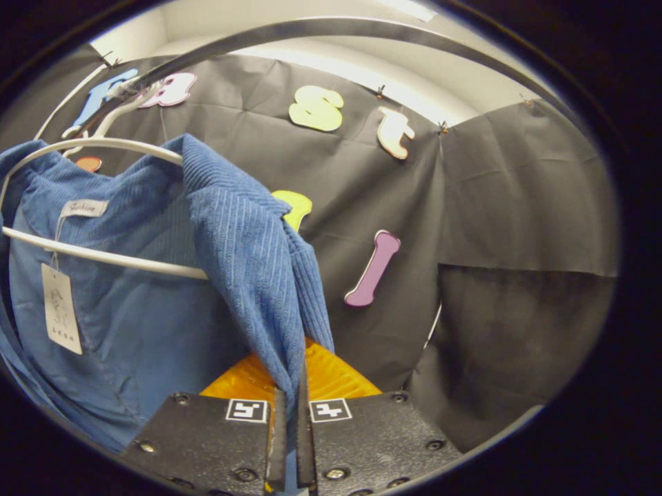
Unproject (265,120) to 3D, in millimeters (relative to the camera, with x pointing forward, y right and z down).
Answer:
(545, -175, -443)

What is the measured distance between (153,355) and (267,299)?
0.397 feet

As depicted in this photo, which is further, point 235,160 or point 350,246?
point 350,246

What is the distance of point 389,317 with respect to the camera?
744mm

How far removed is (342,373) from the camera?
0.091m

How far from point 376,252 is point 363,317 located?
24.5cm

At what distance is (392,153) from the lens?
741 mm

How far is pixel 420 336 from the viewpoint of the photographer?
808 millimetres

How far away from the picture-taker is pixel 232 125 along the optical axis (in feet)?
1.643

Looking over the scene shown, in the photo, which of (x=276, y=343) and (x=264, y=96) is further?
(x=264, y=96)

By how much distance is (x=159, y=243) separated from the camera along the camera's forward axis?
11.6cm

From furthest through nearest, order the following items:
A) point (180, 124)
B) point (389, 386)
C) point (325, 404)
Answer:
point (389, 386)
point (180, 124)
point (325, 404)

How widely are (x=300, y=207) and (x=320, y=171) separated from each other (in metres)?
0.155

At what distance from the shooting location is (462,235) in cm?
68.5

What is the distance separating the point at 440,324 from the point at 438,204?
54.1 centimetres

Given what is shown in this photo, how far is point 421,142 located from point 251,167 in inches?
30.14

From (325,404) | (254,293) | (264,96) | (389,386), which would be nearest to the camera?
(325,404)

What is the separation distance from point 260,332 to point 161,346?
0.329 ft

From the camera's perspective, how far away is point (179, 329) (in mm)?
118

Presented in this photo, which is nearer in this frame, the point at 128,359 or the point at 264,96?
the point at 128,359

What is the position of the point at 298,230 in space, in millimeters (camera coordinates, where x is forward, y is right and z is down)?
(582, -84, -53)

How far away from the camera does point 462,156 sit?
727 mm

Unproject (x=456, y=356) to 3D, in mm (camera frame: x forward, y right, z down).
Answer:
(656, 509, 455)
